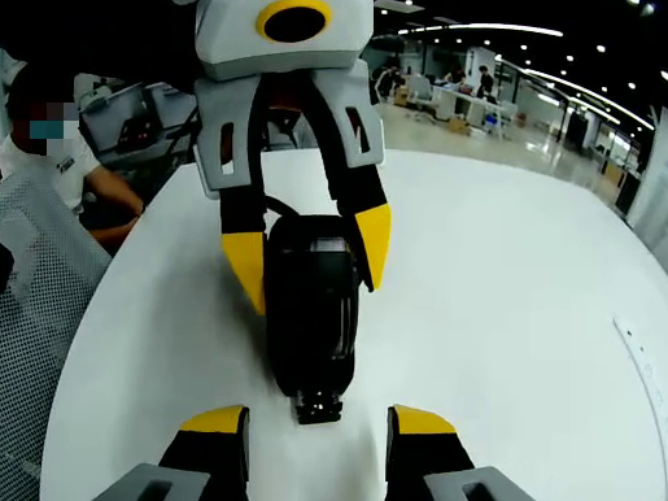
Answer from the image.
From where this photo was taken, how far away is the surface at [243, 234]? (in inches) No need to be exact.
5 in
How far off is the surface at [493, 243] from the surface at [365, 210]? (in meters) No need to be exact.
0.20 m
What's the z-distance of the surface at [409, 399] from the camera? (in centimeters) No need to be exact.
14 cm
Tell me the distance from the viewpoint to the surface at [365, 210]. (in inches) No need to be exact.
6 in
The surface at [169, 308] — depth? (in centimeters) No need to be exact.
18 cm
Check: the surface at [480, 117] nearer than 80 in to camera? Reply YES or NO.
NO
